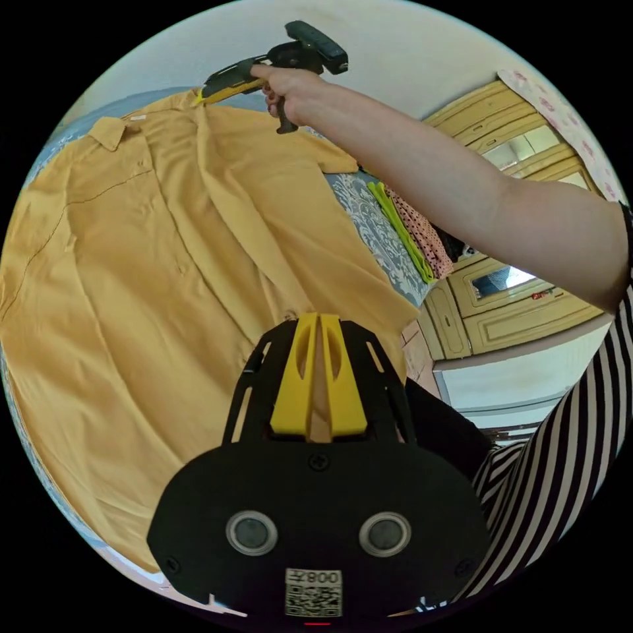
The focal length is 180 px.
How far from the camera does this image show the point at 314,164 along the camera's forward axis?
326 millimetres

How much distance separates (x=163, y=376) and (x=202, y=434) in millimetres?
62

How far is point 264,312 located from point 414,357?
5.519 feet

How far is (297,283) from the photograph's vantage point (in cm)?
22.1

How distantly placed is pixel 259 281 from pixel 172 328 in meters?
0.11

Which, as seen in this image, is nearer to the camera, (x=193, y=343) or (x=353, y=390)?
(x=353, y=390)

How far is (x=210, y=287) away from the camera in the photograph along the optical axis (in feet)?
0.56

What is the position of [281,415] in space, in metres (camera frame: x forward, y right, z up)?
(0.066, -0.015, -0.036)

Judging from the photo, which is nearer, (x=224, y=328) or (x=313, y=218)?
(x=224, y=328)

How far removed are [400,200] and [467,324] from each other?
1363mm

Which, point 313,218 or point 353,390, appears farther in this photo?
point 313,218

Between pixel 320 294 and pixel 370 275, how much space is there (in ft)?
0.36

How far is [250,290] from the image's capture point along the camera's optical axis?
193mm

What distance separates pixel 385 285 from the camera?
1.023 ft

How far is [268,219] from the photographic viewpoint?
235 mm

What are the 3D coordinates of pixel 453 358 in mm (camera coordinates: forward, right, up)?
(1523, 1314, -350)

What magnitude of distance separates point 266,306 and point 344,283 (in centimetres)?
13.2

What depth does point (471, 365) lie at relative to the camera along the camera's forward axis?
1315 millimetres

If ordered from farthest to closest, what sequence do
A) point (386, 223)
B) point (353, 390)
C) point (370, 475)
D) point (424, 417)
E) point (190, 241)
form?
1. point (386, 223)
2. point (424, 417)
3. point (190, 241)
4. point (353, 390)
5. point (370, 475)

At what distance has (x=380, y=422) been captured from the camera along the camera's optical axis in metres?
0.06

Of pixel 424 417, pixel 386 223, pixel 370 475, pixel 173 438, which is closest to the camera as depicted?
pixel 370 475

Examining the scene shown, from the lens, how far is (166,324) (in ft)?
0.45

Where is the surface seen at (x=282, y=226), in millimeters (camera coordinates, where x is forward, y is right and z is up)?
(247, -55, 141)
